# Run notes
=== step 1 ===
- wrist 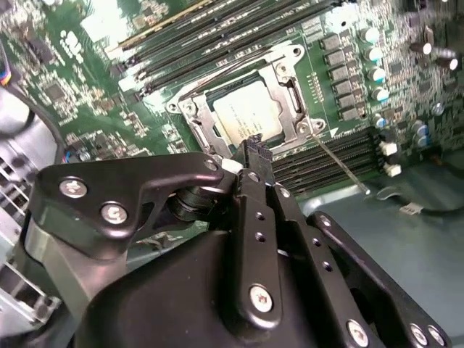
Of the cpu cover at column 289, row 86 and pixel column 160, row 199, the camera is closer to pixel column 160, row 199.
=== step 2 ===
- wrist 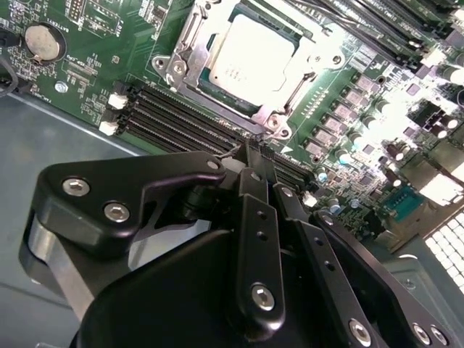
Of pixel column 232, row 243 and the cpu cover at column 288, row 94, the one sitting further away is the cpu cover at column 288, row 94.
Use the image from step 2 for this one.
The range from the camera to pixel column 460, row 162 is 17.7 centimeters.
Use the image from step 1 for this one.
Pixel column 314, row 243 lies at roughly 9.9 centimeters from the camera.
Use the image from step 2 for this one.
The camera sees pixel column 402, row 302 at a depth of 8.7 centimeters.
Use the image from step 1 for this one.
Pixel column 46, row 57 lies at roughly 19.5 centimeters from the camera.
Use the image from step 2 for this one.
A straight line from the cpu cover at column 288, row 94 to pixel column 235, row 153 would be 5.3 centimeters long.
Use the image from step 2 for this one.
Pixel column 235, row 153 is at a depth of 16.6 centimeters.
